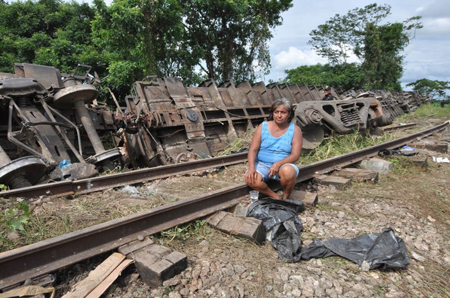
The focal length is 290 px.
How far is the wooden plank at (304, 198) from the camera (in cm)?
365.4
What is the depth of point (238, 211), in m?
3.451
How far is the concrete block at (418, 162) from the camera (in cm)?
541.4
